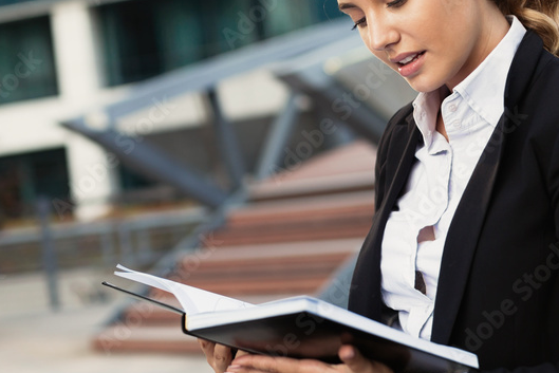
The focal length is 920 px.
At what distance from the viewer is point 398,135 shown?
6.33 feet

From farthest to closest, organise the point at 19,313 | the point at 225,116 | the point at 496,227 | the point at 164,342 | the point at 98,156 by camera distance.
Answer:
the point at 98,156
the point at 19,313
the point at 225,116
the point at 164,342
the point at 496,227

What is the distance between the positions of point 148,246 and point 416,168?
11.1 metres

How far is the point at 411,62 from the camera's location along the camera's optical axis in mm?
1606

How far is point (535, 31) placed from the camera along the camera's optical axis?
1.70 m

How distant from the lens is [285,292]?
7161 mm

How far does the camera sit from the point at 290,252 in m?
7.57

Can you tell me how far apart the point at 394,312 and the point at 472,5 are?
579 mm

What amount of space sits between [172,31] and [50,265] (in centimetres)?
1387

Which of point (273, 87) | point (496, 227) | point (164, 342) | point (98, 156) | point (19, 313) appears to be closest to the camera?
point (496, 227)

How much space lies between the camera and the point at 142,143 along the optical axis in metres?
7.92

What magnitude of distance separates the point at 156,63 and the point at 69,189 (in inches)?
155

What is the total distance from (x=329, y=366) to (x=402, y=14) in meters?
0.59

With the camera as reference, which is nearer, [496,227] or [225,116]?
[496,227]

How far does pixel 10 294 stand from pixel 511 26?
11634mm

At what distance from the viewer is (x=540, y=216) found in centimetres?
145

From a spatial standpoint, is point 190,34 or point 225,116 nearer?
point 225,116

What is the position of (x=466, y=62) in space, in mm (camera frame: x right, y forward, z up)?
(332, 1665, 221)

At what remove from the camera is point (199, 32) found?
23.2 metres

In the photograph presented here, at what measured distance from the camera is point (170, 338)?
7041mm

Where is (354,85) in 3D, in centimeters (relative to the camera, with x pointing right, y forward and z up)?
(55, 681, 75)

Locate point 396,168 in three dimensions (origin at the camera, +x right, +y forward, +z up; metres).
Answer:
(0.23, 1.88, 0.04)

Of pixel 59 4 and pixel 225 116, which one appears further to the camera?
pixel 59 4
